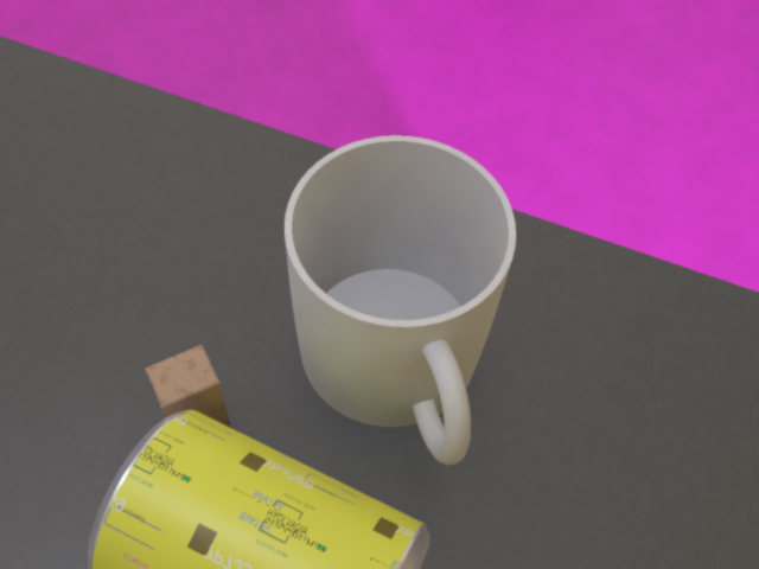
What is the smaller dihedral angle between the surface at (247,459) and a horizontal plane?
37 degrees
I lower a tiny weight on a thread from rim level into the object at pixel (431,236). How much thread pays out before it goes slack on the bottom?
9.5 centimetres
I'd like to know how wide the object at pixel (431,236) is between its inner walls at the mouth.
8.4 centimetres
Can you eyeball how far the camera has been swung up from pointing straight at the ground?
31 degrees
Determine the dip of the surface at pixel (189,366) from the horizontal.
0 degrees
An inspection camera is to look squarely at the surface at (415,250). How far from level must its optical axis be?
2 degrees
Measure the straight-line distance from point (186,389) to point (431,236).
13.3 centimetres
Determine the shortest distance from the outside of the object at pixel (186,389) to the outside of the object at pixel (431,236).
4.0 centimetres
